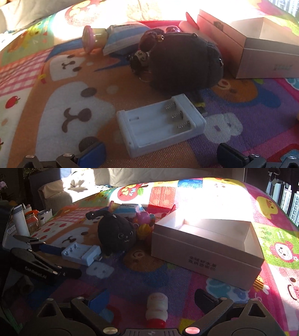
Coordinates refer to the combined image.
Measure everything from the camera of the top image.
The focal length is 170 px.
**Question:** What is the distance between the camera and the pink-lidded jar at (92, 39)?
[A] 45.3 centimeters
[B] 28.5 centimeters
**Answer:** [B] 28.5 centimeters

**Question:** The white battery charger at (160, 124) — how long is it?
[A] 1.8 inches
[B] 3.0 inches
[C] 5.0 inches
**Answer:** [B] 3.0 inches

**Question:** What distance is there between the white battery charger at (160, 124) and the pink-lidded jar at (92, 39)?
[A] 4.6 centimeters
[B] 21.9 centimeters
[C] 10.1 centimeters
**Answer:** [B] 21.9 centimeters

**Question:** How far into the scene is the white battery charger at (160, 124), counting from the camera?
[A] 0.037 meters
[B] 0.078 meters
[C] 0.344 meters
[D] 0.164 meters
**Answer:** [D] 0.164 meters

